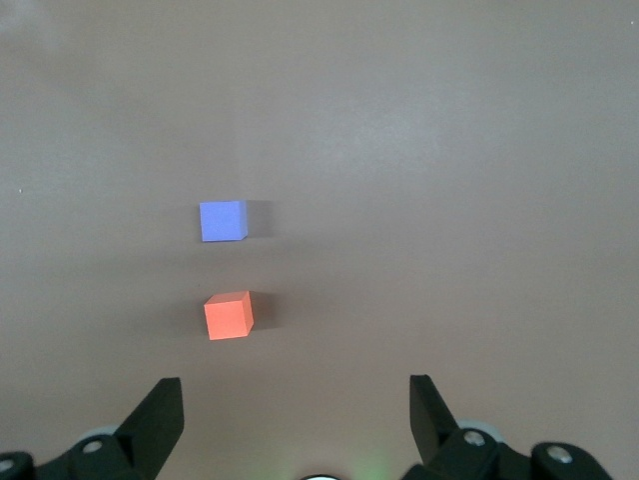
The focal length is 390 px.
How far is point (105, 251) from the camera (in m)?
0.669
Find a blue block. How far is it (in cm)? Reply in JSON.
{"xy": [223, 219], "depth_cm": 59.3}
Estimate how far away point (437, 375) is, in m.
0.699
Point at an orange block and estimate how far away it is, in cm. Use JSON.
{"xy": [227, 310], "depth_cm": 61.9}
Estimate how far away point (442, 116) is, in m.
0.627
